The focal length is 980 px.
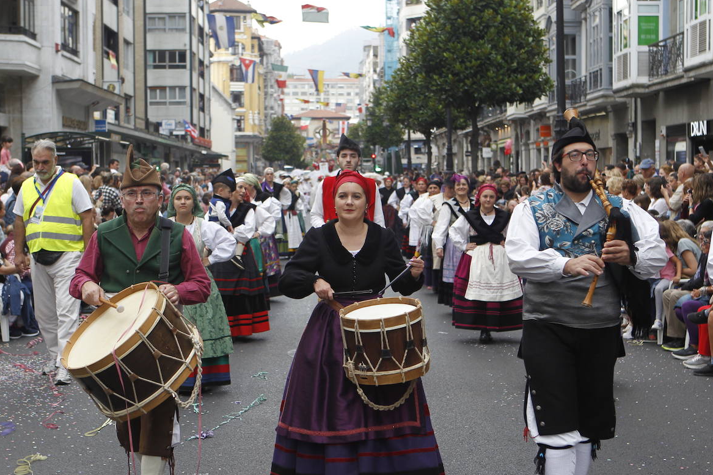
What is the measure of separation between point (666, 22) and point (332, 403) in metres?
25.9

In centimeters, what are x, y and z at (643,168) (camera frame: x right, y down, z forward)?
(562, -134, 1920)

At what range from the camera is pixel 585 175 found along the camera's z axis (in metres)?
4.98

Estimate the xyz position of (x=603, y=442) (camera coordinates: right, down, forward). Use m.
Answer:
(1.69, 1.40, 6.73)

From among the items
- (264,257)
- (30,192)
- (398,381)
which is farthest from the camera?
(264,257)

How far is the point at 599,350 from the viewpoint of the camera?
493 cm

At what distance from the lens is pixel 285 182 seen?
72.9 feet

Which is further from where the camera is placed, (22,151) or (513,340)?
(22,151)

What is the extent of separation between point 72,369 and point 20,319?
26.1 ft

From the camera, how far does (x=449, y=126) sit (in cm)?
3219

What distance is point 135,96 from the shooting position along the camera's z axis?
189 feet

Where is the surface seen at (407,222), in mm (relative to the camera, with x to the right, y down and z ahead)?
(1178, -348, 22822)

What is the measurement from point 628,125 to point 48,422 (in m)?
27.8

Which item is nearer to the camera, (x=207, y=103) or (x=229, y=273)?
(x=229, y=273)

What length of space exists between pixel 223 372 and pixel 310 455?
368 cm

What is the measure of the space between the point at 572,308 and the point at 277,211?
8382 millimetres

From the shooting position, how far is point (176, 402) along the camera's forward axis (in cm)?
489

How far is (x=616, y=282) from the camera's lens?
4922mm

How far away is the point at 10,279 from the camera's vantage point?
11.9 meters

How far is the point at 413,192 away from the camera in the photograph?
24716 mm

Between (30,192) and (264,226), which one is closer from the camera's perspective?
(30,192)

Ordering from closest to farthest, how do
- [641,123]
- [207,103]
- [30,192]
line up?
1. [30,192]
2. [641,123]
3. [207,103]

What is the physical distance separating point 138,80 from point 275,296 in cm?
4635
